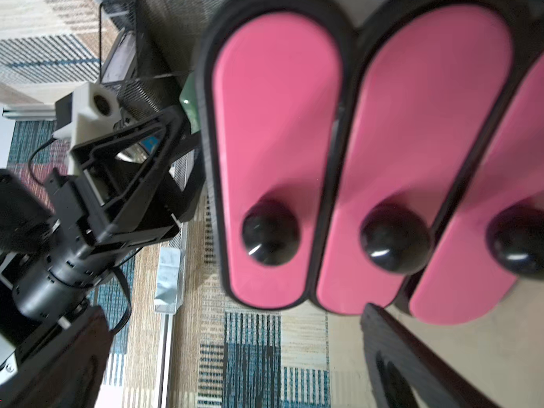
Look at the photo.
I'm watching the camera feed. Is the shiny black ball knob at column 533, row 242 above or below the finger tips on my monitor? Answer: Above.
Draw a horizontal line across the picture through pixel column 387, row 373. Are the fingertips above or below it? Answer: Above.
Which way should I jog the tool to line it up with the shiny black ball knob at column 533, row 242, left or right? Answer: Right.
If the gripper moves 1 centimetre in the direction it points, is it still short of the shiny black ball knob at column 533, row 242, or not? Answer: Yes.
